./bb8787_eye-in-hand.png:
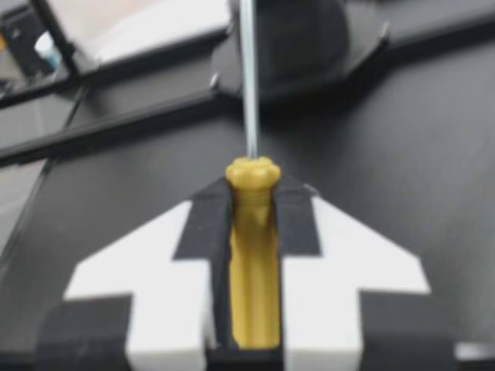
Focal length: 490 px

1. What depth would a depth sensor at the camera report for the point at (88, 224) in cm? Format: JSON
{"result_cm": 47.7}
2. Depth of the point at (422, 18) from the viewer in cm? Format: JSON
{"result_cm": 60.2}
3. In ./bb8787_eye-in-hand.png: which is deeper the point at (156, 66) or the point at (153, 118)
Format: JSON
{"result": "point at (156, 66)"}
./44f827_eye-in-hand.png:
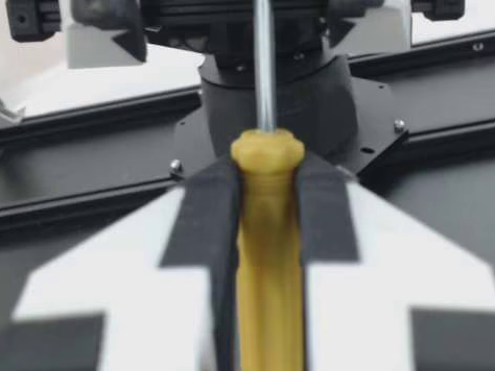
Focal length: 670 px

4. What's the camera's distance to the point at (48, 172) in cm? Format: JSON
{"result_cm": 66.3}
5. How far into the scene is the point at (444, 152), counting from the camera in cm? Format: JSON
{"result_cm": 56.2}
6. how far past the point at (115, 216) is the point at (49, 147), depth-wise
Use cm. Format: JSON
{"result_cm": 13.8}
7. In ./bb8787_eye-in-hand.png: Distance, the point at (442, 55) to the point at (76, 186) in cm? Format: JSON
{"result_cm": 42.0}
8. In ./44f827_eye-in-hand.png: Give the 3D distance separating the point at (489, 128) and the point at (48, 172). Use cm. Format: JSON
{"result_cm": 41.6}
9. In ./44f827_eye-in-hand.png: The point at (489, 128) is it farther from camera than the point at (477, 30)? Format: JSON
{"result": false}
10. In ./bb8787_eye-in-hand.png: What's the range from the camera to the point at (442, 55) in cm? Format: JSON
{"result_cm": 52.7}
